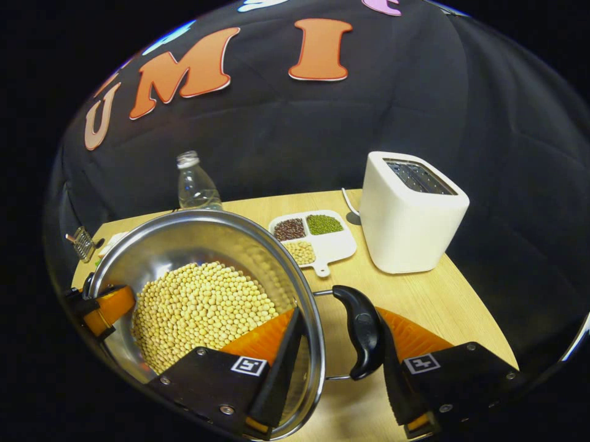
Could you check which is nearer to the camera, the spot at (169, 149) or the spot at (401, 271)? the spot at (401, 271)
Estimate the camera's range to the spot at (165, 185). about 0.496 m
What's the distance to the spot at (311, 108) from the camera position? about 0.418 m
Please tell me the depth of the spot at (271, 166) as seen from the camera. about 0.506 m
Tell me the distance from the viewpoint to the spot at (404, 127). about 0.453 m
